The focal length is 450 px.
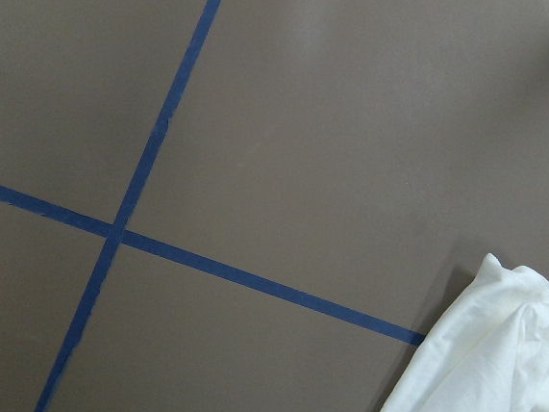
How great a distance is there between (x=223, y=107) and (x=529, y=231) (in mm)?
283

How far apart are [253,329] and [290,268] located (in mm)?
52

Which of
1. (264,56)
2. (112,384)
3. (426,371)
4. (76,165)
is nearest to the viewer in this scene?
(112,384)

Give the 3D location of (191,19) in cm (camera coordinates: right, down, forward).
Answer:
(-6.5, -14.6, 35.3)

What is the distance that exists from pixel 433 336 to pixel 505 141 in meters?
0.190

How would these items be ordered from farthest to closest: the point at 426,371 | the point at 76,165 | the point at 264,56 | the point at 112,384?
the point at 264,56 → the point at 426,371 → the point at 76,165 → the point at 112,384

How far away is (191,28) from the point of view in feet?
1.155

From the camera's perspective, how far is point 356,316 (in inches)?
13.29

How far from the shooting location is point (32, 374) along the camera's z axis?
10.93 inches

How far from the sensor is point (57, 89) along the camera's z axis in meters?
0.318

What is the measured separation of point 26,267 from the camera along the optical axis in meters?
0.289

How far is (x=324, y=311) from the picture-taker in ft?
1.089

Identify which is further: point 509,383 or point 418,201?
point 418,201

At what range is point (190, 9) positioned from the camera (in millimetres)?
355

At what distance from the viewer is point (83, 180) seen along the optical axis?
0.309m

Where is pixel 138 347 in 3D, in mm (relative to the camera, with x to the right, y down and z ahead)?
(-91, 94, 296)

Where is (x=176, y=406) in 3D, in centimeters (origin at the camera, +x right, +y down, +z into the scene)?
(-6.5, 13.4, 29.4)

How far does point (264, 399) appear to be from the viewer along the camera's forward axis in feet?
1.013

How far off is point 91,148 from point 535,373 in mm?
378

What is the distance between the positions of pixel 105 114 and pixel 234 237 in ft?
0.420

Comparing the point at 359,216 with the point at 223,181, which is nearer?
the point at 223,181

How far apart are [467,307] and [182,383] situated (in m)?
0.223

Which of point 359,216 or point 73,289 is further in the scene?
point 359,216
